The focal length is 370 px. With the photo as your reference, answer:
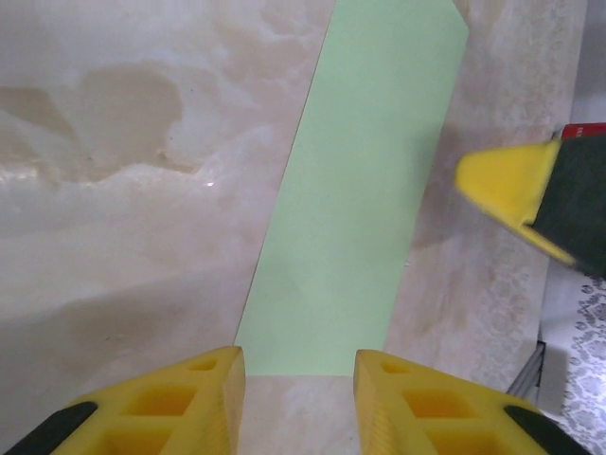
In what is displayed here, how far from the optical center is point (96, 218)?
0.294ft

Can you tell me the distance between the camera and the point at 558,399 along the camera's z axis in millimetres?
606

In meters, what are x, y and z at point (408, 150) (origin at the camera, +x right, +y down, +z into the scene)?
(0.058, -0.042, 0.193)

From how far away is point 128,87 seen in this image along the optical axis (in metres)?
0.090

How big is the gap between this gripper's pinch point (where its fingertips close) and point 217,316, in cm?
3.8

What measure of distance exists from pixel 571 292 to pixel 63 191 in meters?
0.690

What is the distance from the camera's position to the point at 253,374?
0.445 ft

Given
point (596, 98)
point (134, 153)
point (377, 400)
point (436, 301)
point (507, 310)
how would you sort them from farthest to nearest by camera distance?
point (596, 98)
point (507, 310)
point (436, 301)
point (134, 153)
point (377, 400)

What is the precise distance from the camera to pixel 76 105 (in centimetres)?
8.3

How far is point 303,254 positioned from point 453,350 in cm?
20.3

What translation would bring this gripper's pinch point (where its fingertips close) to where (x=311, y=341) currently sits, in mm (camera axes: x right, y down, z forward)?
(5, 13, 64)

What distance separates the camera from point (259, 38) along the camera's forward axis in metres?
0.116

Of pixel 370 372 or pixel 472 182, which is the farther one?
pixel 472 182

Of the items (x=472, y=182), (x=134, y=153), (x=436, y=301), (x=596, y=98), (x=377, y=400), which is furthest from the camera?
(x=596, y=98)

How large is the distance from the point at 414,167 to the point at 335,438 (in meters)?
0.145

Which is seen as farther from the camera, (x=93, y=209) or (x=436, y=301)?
(x=436, y=301)

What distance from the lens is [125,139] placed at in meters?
0.092

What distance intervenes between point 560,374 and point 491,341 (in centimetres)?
35.2

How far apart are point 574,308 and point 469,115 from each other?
497 millimetres

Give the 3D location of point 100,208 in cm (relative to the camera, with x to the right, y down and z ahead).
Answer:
(-4.8, -0.6, 9.0)

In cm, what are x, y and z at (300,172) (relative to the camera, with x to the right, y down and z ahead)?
(0.1, -2.1, 13.8)

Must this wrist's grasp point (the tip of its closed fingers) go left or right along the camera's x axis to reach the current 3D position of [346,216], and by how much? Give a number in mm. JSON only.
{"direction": "right", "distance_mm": 21}

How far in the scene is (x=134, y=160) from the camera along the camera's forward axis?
9.4cm

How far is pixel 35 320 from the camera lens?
0.084m

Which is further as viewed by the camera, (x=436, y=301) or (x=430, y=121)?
(x=436, y=301)

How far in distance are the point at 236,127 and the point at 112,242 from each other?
0.049 meters

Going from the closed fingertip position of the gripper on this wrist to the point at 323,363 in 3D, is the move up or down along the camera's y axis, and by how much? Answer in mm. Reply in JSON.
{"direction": "down", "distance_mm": 25}
